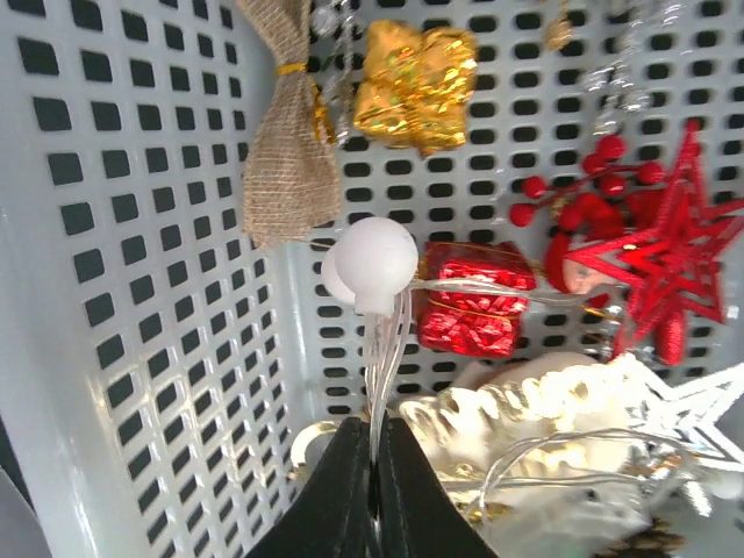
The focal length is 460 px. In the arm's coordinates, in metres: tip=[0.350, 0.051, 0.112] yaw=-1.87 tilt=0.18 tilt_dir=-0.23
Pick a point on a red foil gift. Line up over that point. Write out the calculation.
Red foil gift: pixel (469, 324)
Where the gripper would land: (381, 304)
Gap right in the picture ≈ 0.030 m
Gap up in the picture ≈ 0.000 m
Picture right, in the arm's axes = (cos(yaw), sin(yaw)) = (cos(-1.87), sin(-1.87)) = (-0.295, -0.956)
Picture up, in the arm's axes = (-sin(yaw), cos(yaw)) = (0.956, -0.295)
Move = gap right × picture right + gap up × picture up = 0.030 × (-0.295, -0.956) + 0.000 × (0.956, -0.295) = (-0.009, -0.029) m
Goal = tip + move = (0.350, 0.051) + (-0.009, -0.029) = (0.341, 0.022) m
Distance to move = √((-0.009)² + (-0.029)²) = 0.030 m
Lined up to begin with (within 0.02 m)? 0.030 ≥ 0.02, so no
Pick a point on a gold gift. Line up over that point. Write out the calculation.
Gold gift: pixel (416, 86)
Where the gripper would land: (381, 304)
Gap right in the picture ≈ 0.011 m
Gap up in the picture ≈ 0.077 m
Picture right, in the arm's axes = (cos(yaw), sin(yaw)) = (cos(-1.87), sin(-1.87)) = (-0.295, -0.956)
Picture up, in the arm's axes = (-sin(yaw), cos(yaw)) = (0.956, -0.295)
Move = gap right × picture right + gap up × picture up = 0.011 × (-0.295, -0.956) + 0.077 × (0.956, -0.295) = (0.070, -0.033) m
Goal = tip + move = (0.350, 0.051) + (0.070, -0.033) = (0.420, 0.018) m
Distance to move = √(0.070² + (-0.033)²) = 0.077 m
Lined up to begin with (within 0.02 m)? 0.077 ≥ 0.02, so no
